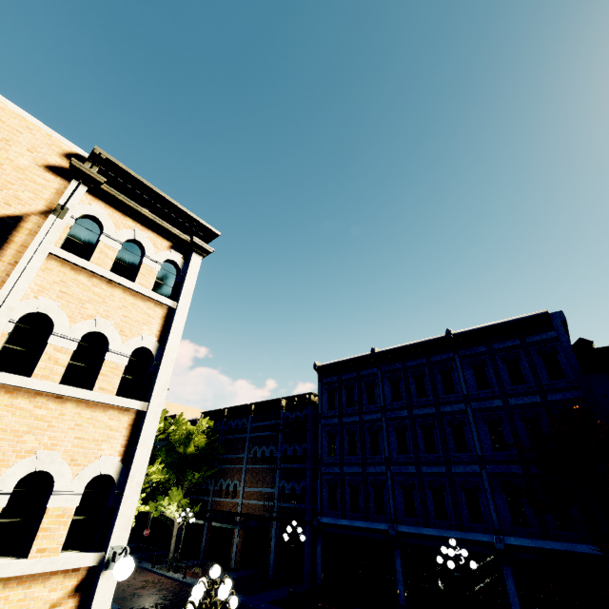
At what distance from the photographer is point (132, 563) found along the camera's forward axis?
4.96m

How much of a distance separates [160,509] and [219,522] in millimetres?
4379

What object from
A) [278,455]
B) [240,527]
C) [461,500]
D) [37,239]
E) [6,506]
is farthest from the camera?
[278,455]

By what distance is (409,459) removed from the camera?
1734cm

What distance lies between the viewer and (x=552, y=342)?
15.3m

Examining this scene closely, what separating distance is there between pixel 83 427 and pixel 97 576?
2.40 meters

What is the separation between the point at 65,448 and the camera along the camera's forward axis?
17.4 ft

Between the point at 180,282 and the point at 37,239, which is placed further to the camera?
the point at 180,282

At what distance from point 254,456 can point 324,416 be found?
8.72 meters

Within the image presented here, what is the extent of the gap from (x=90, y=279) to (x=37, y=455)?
132 inches

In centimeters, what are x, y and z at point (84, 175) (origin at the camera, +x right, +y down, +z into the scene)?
(-491, -287, 679)

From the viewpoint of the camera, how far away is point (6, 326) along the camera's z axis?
17.0ft

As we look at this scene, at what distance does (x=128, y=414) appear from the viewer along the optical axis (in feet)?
20.4

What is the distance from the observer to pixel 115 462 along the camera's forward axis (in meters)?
5.77

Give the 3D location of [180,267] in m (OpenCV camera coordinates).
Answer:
(-3.37, -0.99, 8.27)

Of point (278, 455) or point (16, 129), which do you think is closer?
point (16, 129)

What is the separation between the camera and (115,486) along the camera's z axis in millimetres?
5684

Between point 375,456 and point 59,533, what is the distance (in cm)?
1691

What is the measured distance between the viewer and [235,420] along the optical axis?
1161 inches

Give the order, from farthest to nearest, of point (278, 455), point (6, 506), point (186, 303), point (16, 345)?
1. point (278, 455)
2. point (186, 303)
3. point (16, 345)
4. point (6, 506)

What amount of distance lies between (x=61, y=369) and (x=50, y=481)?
185 centimetres

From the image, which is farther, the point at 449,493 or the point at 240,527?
the point at 240,527

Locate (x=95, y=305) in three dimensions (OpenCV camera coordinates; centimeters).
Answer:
(-436, 3, 636)
